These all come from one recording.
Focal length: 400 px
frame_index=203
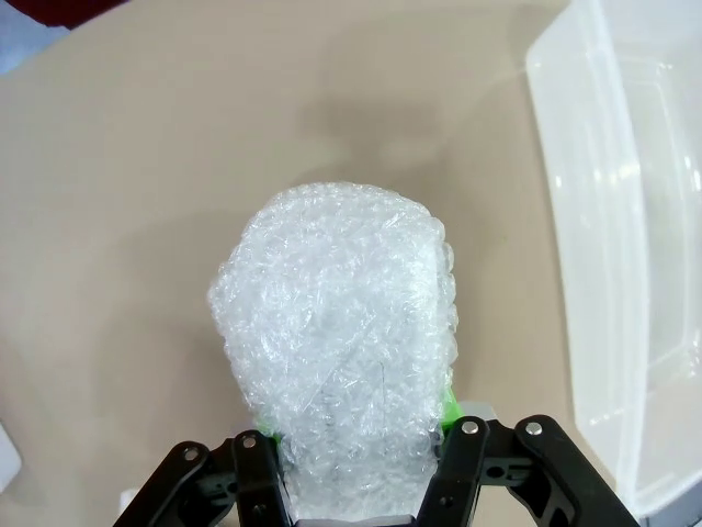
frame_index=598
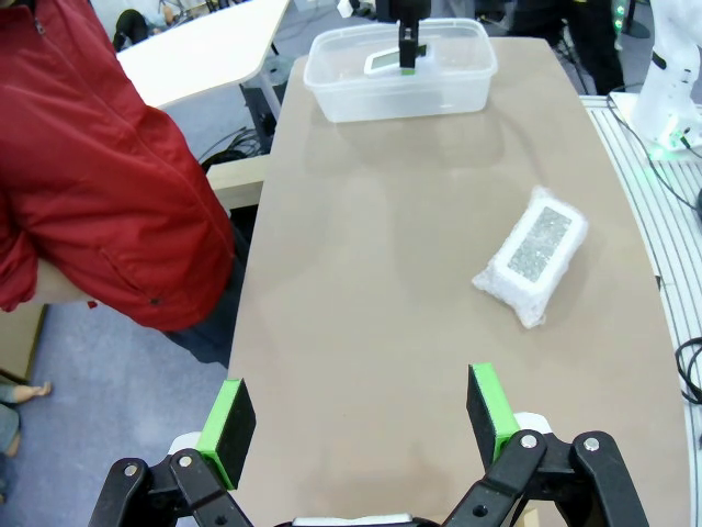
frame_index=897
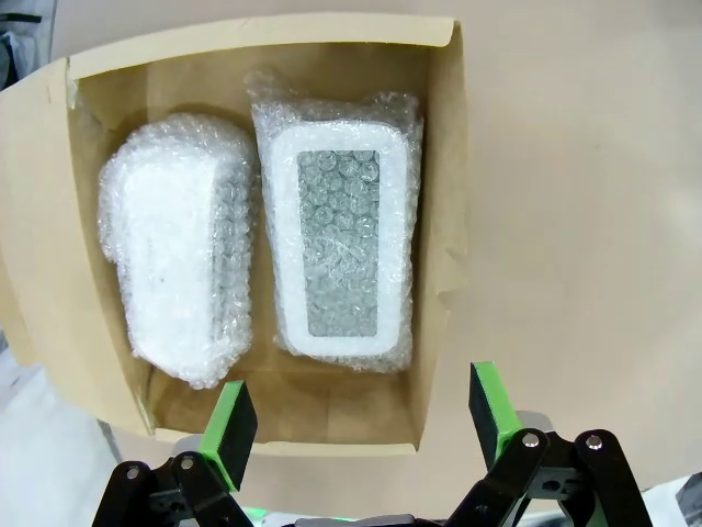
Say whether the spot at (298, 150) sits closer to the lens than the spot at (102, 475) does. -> Yes
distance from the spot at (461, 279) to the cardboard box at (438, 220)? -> 3.2cm
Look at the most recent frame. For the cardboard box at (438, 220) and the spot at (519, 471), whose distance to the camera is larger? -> The cardboard box at (438, 220)
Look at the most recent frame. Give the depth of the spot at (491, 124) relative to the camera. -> 23.4cm
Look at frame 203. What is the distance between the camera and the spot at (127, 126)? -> 20.1cm
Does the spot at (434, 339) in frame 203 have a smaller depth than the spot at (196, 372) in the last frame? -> Yes
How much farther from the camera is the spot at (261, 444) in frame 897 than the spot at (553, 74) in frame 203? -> 4.5cm
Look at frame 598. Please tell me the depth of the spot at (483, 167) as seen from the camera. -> 59.3cm
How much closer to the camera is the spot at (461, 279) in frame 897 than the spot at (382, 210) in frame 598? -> 38.8cm
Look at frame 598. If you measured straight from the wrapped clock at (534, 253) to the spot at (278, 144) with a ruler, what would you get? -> 49.1cm
